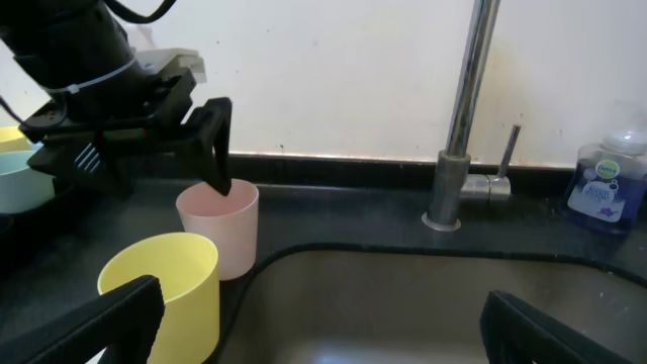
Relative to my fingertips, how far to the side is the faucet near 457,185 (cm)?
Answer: For the faucet near 457,185: 15.6 centimeters right.
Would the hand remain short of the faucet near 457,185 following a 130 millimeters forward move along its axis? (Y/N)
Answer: Y
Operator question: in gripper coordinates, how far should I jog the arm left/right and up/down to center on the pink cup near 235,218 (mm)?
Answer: You'd move 82 millimeters left and 92 millimeters down.
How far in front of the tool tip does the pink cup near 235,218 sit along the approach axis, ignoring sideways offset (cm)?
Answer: 17.8 centimeters from the fingertips.
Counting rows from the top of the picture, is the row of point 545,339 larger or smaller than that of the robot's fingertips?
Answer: The row number is larger for point 545,339.
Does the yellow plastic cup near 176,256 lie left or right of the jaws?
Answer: Going by the photo, left.
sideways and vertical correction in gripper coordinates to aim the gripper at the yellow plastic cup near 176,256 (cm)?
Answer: Go 12.1 centimeters left and 10.1 centimeters down.
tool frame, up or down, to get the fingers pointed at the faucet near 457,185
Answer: You'd move down.
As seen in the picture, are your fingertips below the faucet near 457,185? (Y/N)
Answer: Y.
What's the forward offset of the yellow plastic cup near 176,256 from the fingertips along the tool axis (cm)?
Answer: Close to 13.6 centimeters.
